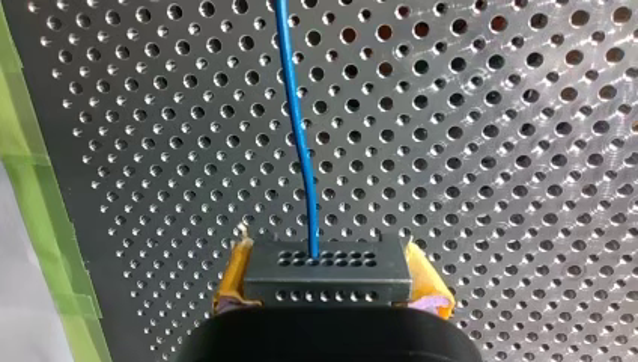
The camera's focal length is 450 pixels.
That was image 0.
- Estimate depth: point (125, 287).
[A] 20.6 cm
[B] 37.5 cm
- B
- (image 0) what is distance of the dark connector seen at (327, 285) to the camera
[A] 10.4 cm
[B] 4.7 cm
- A
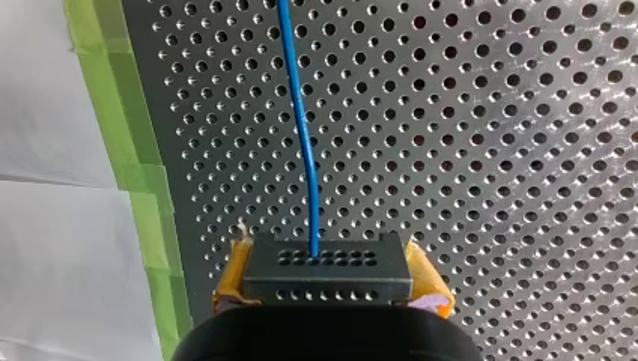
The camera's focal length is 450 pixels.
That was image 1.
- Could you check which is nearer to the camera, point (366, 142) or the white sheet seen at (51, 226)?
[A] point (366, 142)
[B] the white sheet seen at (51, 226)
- A
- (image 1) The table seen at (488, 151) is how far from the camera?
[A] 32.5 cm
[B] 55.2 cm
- A
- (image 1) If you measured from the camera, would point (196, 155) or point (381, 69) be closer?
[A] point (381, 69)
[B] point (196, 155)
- A
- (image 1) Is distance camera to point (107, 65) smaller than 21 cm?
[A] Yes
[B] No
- B
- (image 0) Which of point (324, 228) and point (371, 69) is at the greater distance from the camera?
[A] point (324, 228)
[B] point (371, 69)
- A
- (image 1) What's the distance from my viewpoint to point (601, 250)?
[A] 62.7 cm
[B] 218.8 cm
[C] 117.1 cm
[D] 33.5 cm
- D
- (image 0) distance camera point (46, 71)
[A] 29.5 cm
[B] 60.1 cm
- A
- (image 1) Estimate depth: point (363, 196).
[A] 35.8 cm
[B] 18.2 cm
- A
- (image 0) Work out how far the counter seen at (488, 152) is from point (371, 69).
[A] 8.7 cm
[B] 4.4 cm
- A
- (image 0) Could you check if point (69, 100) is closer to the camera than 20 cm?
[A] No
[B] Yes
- A
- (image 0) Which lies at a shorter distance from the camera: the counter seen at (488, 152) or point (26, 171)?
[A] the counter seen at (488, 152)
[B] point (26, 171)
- A
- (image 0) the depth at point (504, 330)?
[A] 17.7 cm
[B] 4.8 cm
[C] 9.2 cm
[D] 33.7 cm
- D
